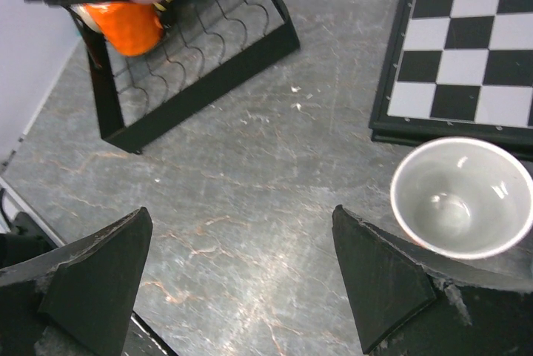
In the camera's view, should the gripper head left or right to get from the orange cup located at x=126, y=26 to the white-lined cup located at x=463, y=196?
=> right
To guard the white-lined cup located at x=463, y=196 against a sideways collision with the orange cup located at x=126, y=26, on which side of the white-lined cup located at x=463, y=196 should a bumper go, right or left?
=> left
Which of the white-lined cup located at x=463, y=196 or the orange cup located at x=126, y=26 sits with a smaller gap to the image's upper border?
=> the orange cup
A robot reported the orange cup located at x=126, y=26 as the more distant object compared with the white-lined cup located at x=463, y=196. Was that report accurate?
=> yes
